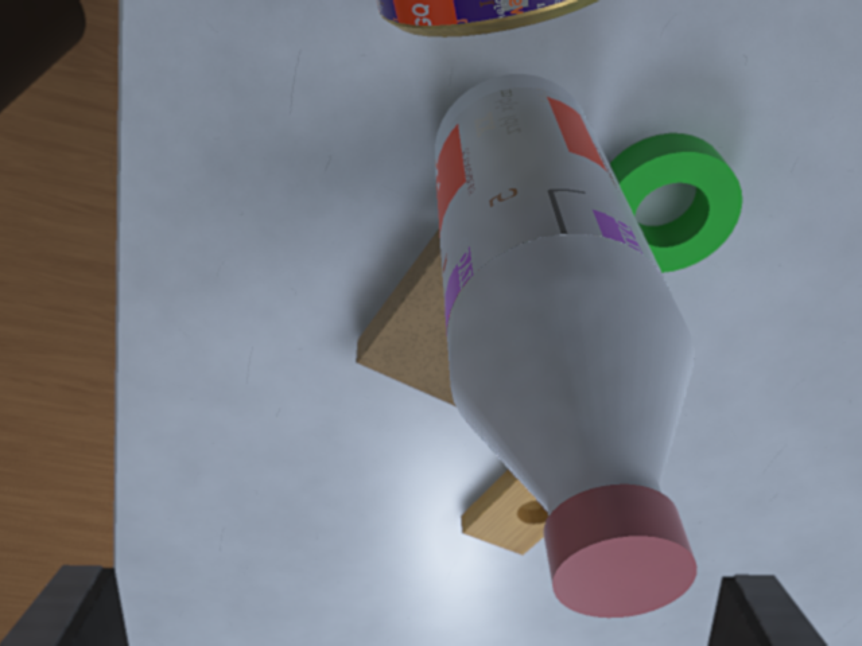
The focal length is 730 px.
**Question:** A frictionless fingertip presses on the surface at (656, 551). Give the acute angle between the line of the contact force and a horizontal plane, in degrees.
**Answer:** 90

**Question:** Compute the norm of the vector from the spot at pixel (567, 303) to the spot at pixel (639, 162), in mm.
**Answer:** 149

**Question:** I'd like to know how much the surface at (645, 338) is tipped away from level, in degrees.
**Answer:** 64

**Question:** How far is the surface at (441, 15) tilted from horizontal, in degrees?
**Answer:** 31

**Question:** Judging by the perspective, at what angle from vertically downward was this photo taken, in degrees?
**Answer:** 38

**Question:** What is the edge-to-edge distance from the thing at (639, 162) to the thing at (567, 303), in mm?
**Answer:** 9

